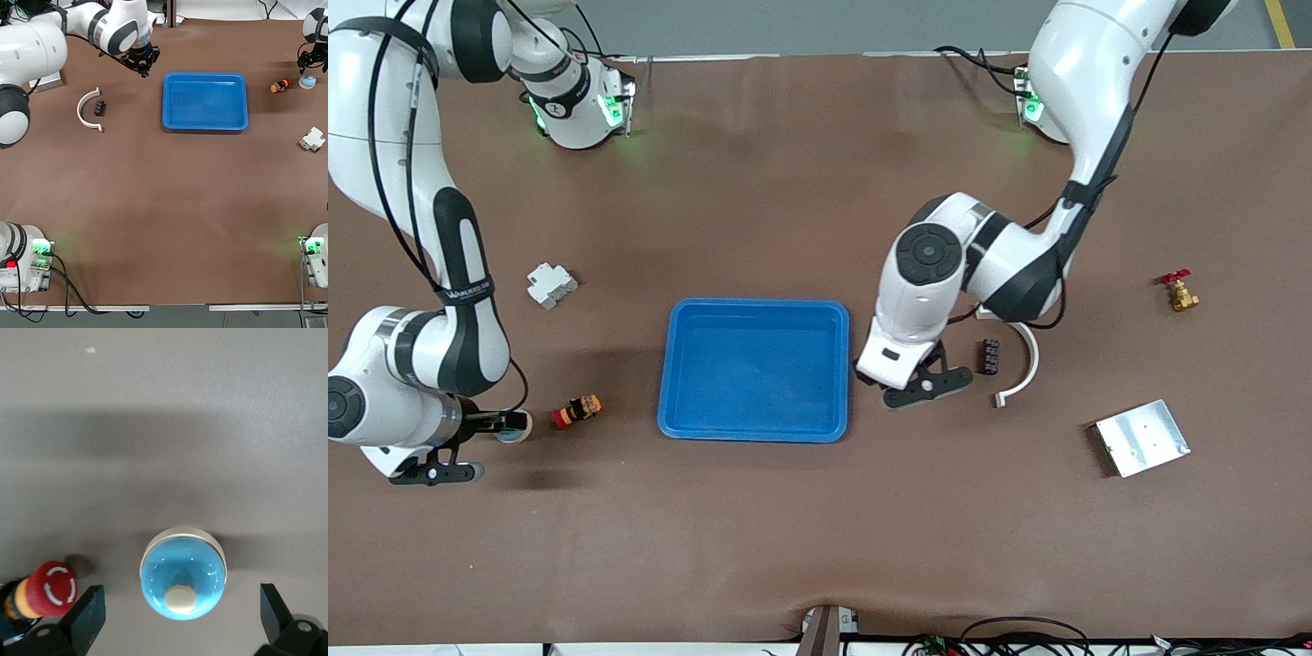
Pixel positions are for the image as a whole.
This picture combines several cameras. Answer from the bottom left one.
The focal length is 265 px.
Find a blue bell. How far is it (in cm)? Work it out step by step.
Position in the image: (182, 573)
Edges: (178, 527), (188, 620)
Size in the image = sqrt((188 - 178)^2 + (620 - 527)^2) = 94 px
Real size: about 6.2 cm
Distance from the camera = focal length * real size / size in the image = 265 * 6.2 / 94 = 17.5 cm
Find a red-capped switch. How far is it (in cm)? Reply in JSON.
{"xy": [47, 592], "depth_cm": 17.3}
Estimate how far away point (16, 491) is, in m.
0.185
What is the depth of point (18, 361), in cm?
16.5
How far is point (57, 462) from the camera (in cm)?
18.1
